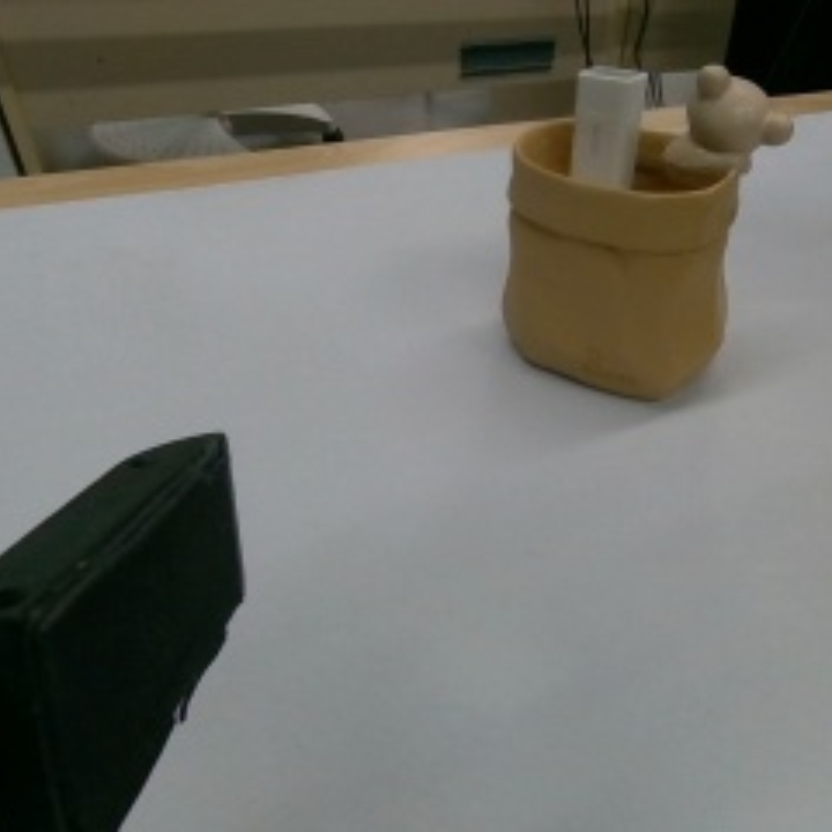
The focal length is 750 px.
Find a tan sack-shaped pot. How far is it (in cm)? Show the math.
Location: (615, 286)
Endpoints: (511, 251), (721, 271)
Size in pixels = sqrt((721 - 511)**2 + (271 - 251)**2) = 211 px
Real size ~ 7.2 cm
Depth = focal length * real size / size in pixels = 750 * 7.2 / 211 = 25.6 cm
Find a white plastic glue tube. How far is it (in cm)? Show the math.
Location: (608, 88)
Endpoints: (576, 122), (635, 130)
Size in pixels = sqrt((635 - 576)**2 + (130 - 122)**2) = 60 px
Real size ~ 1.9 cm
Depth = focal length * real size / size in pixels = 750 * 1.9 / 60 = 23.8 cm
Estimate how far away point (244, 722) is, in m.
0.17
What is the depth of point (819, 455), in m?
0.26
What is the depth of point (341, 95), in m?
1.42
